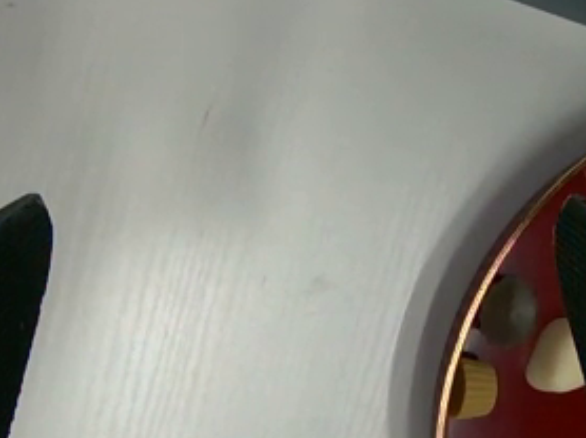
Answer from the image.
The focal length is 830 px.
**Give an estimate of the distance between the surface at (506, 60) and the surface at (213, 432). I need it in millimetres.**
201 millimetres

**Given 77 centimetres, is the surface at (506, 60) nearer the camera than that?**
Yes

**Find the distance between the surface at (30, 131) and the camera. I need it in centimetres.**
31.9 centimetres

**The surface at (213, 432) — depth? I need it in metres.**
0.351 metres

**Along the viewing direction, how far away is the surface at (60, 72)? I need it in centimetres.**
31.9 centimetres

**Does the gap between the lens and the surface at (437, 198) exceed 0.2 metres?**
Yes

